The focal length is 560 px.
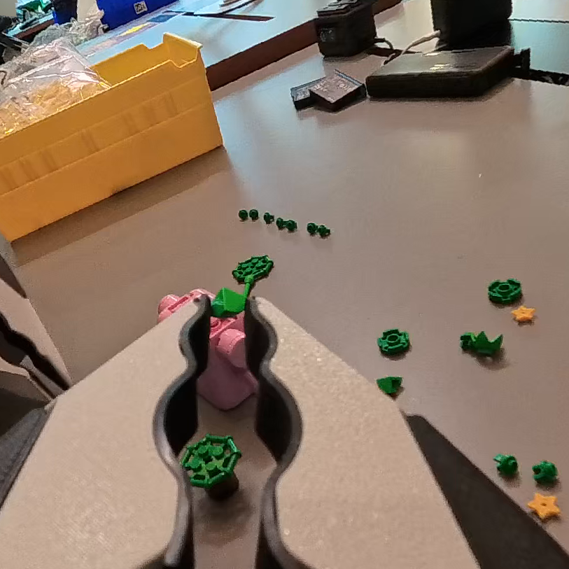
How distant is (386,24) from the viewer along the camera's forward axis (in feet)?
2.84

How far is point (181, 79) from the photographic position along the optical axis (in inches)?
23.56

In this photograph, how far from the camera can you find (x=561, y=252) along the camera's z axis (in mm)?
323

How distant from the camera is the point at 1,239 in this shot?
627 millimetres

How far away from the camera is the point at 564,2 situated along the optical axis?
680 mm

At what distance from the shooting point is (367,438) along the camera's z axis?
8.9 centimetres

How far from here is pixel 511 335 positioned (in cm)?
28.1

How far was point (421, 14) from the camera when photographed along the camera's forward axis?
0.86 m

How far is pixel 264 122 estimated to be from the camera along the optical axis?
67.8 cm
